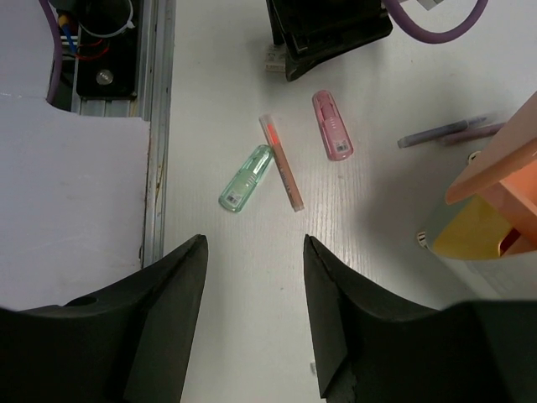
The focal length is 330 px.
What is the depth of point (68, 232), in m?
0.372
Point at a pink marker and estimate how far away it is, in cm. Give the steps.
Pixel: (333, 125)
Edges: (321, 90), (342, 160)
Span in pixels = √((342 - 321)² + (160 - 90)²) = 73 px
Actual span ≈ 8.7 cm
Depth = focal length × actual span / span in pixels = 330 × 8.7 / 73 = 39.3 cm
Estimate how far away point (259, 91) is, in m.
0.397
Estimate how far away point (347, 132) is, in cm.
39.1
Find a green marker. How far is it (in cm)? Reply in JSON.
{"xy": [247, 178], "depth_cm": 37.5}
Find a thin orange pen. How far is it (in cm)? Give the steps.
Pixel: (281, 164)
Edges: (264, 115), (299, 210)
Span in pixels = √((299 - 264)² + (210 - 115)²) = 101 px
Actual span ≈ 12.0 cm
Depth = focal length × actual span / span in pixels = 330 × 12.0 / 101 = 39.2 cm
